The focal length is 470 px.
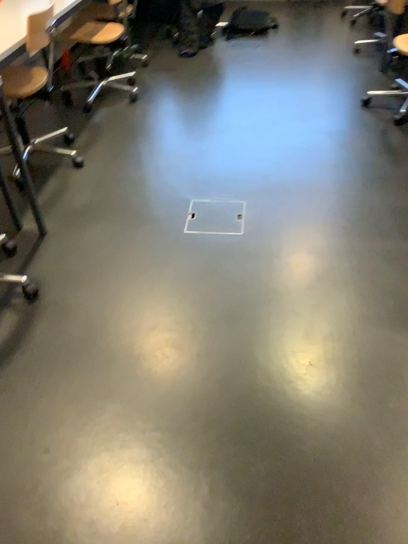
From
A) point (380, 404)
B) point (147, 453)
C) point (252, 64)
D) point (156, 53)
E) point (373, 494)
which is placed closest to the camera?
point (373, 494)

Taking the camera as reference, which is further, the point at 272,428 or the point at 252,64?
the point at 252,64

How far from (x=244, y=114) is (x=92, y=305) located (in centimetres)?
196

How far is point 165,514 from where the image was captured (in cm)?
127

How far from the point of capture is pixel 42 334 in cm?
179

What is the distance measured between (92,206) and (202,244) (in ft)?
2.19

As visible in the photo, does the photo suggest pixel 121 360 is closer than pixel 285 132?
Yes

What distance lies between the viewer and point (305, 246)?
83.1 inches

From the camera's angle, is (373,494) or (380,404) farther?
(380,404)

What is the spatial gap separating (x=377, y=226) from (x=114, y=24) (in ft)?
9.03

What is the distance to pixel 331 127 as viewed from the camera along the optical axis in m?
3.02

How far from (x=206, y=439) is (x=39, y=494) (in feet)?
1.63

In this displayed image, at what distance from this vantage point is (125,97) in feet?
11.7

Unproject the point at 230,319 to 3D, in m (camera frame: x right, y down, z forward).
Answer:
(0.10, 0.18, 1.80)

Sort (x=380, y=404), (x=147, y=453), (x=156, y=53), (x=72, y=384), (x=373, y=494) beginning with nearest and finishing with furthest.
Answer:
1. (x=373, y=494)
2. (x=147, y=453)
3. (x=380, y=404)
4. (x=72, y=384)
5. (x=156, y=53)

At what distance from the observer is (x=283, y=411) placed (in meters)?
1.49

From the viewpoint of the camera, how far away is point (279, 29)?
472 centimetres

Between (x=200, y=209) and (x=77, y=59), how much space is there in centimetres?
233

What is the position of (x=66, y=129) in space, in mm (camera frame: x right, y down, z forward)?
(-914, -941, 3087)

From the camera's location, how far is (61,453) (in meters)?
1.41

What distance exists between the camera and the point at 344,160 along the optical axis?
8.85 feet

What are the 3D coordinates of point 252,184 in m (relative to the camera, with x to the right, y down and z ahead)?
(0.27, -0.47, 2.53)

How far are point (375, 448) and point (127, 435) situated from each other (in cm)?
75
